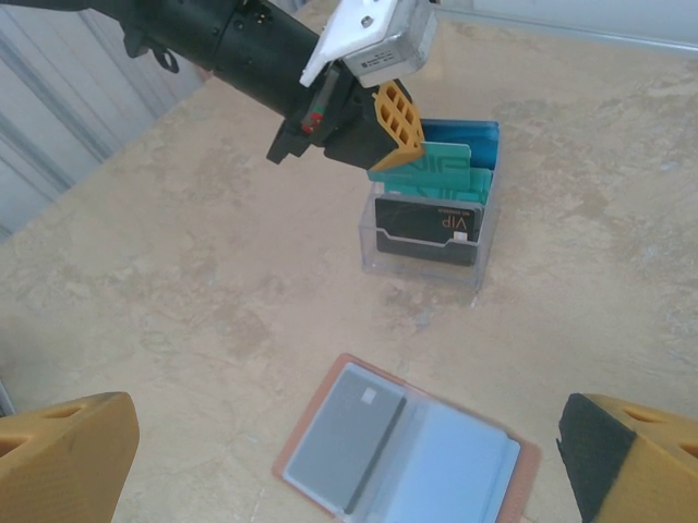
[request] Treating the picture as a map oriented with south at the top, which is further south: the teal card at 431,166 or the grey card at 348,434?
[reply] The teal card
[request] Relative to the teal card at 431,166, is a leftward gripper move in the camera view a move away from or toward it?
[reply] Away from
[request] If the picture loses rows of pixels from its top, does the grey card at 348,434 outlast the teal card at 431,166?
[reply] Yes
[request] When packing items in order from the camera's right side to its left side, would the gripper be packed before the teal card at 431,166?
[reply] No
